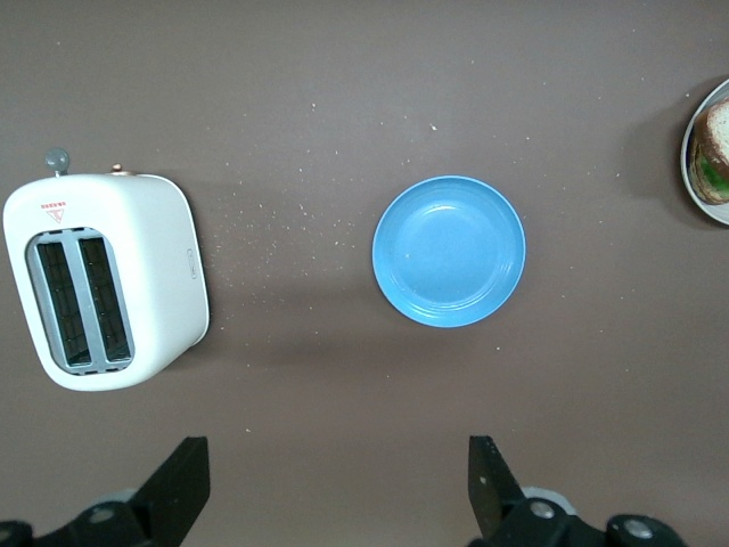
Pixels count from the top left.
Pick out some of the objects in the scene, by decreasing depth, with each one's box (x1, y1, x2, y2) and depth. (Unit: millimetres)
blue plate: [372, 175, 526, 327], 586 mm
white toaster: [3, 169, 210, 391], 453 mm

